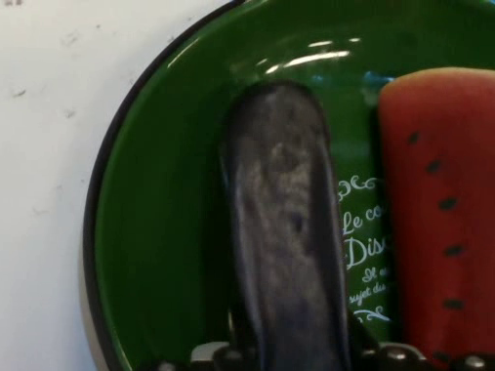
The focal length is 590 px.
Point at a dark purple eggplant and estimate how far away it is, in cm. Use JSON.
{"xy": [281, 183], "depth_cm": 17.4}
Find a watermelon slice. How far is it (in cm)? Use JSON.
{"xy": [437, 112], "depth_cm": 22.9}
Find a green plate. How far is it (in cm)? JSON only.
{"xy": [161, 285], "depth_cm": 22.7}
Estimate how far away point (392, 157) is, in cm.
24.0
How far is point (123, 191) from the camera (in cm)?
22.4
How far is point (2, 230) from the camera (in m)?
0.245
